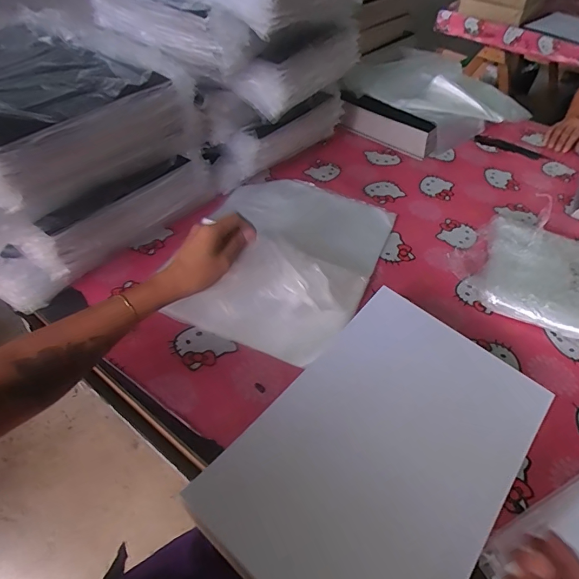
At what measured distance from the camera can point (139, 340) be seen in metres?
0.592

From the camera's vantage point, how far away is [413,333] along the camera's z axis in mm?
535

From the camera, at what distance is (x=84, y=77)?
56.3cm

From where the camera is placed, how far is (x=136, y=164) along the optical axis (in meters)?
0.626

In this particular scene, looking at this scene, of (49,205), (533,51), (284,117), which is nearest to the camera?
(49,205)

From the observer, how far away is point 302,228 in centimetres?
78.3

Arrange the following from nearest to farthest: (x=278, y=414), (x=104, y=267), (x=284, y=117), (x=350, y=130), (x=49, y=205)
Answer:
(x=278, y=414) → (x=49, y=205) → (x=104, y=267) → (x=284, y=117) → (x=350, y=130)

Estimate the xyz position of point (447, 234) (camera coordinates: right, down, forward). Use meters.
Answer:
(0.310, -0.109, 0.821)

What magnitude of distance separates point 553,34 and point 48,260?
2313mm

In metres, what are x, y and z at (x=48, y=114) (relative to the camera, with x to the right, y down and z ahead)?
(-0.289, -0.209, 0.500)

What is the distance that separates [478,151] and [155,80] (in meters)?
0.820

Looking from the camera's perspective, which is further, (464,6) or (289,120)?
(464,6)

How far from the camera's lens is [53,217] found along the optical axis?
1.883ft

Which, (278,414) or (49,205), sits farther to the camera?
(49,205)

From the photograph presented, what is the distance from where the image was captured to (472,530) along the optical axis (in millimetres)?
418

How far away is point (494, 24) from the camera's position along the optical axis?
6.444 ft

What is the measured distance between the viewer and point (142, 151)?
0.594m

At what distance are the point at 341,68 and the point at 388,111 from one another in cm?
22.9

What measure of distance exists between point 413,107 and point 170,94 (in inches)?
26.57

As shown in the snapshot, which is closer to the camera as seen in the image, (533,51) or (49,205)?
(49,205)

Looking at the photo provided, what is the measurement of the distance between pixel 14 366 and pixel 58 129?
273 mm

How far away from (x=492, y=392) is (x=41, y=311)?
0.648m

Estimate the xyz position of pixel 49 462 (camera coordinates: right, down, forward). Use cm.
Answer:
(-77.7, 56.1, 135.3)
